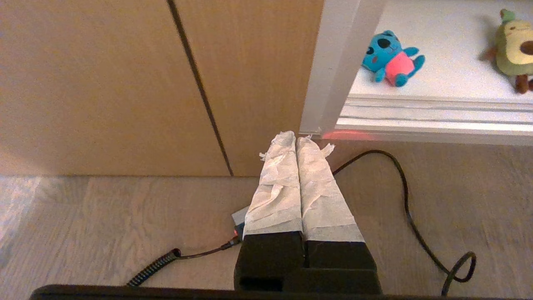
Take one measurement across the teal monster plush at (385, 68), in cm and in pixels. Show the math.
Actual span ~ 11.8 cm
Endpoints: (377, 82), (401, 46)
Apparent span = sqrt((401 - 377)**2 + (82 - 46)**2) = 43 px
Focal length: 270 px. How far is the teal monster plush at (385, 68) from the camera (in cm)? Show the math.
Distance from the camera = focal length * actual span / apparent span = 270 * 11.8 / 43 = 74.1 cm
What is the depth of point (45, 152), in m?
0.610
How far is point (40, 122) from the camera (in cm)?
49.2
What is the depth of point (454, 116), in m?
0.755
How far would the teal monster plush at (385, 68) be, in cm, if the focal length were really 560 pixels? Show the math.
Distance from the camera = focal length * actual span / apparent span = 560 * 11.8 / 43 = 153.7 cm
